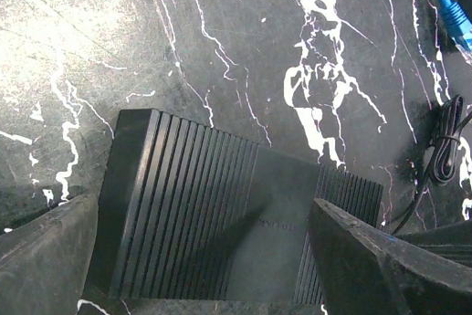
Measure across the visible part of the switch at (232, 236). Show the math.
True size ≈ 6.3 cm
Opposite edges: (217, 299), (255, 142)
Apparent size = √((255 - 217)² + (299 - 142)²) = 162 px
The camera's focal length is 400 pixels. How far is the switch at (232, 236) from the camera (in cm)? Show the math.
Distance from the camera = focal length · true size / apparent size = 400 · 6.3 / 162 = 15.6 cm
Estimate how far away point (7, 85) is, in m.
0.134
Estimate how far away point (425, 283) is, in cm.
7.2
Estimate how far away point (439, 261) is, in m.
0.087
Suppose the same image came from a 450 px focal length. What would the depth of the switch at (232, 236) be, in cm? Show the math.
Distance from the camera = focal length · true size / apparent size = 450 · 6.3 / 162 = 17.5 cm
